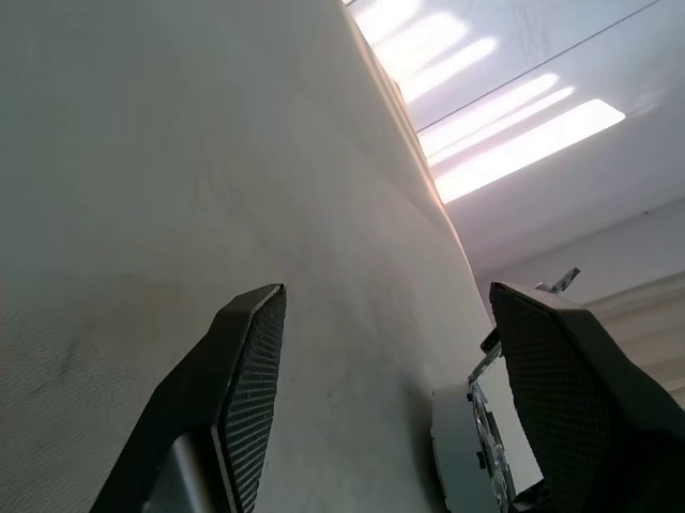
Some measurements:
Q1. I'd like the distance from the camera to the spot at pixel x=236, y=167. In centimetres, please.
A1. 21.2

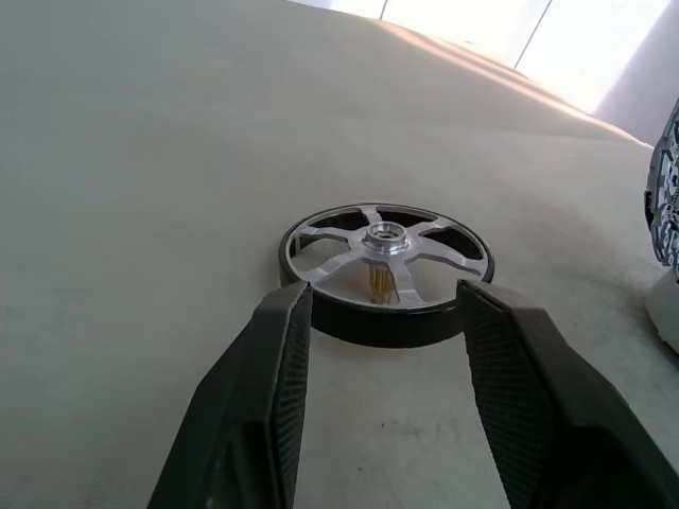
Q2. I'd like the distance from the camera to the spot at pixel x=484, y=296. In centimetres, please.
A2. 9.0

